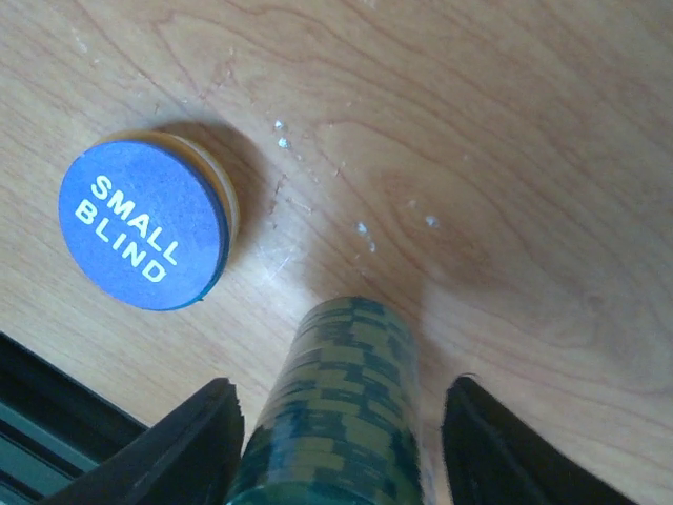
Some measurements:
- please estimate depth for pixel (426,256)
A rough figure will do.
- 5in
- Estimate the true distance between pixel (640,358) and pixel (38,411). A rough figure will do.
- 9in
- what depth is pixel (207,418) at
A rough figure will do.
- 3in
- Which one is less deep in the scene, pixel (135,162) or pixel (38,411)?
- Pixel (135,162)
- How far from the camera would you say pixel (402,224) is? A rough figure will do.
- 5in
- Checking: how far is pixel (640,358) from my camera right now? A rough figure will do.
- 5in
